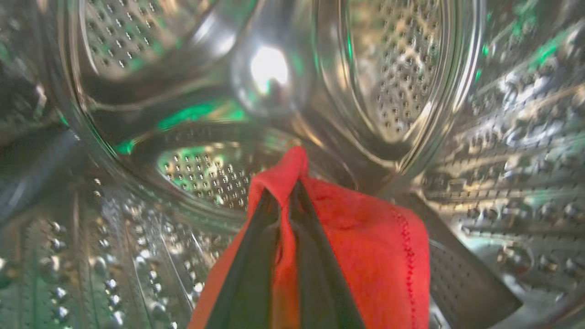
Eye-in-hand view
The surface at (339, 175) lies at roughly 32.1 cm from the camera.
